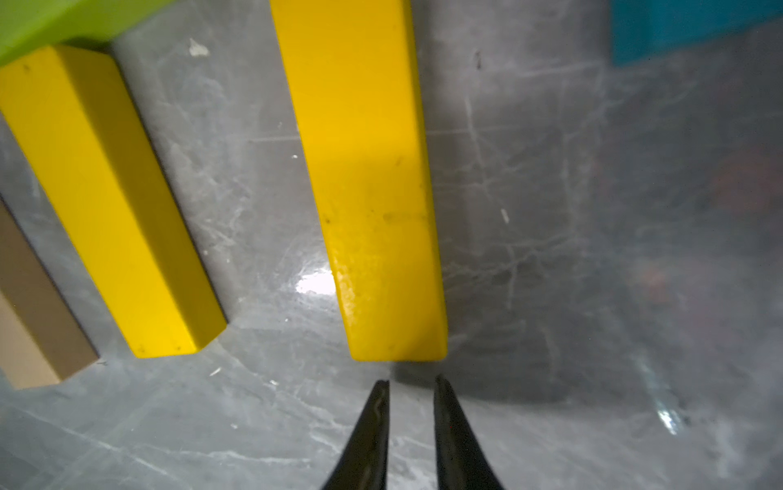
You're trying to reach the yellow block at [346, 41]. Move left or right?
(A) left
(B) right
A
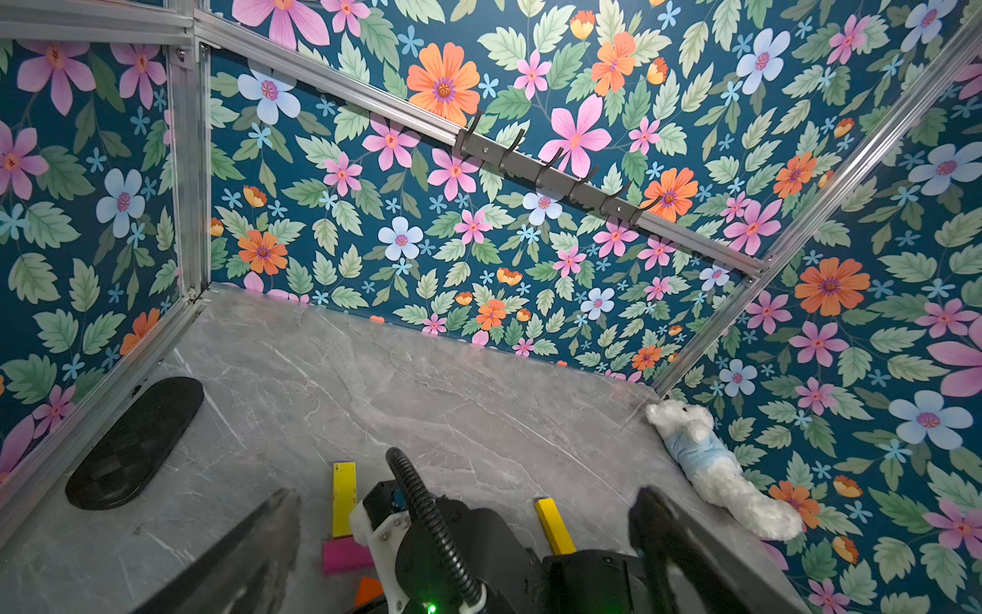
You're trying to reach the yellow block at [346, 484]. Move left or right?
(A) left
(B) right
A
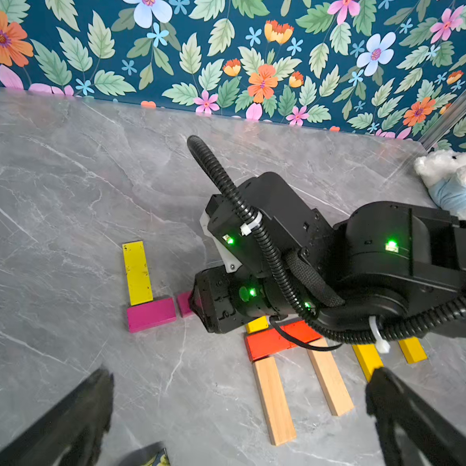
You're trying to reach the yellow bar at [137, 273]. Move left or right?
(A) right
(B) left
B
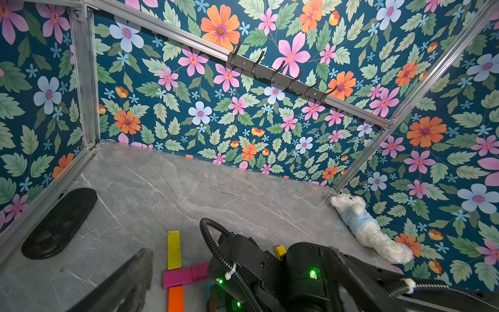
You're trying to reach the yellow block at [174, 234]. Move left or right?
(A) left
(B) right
A
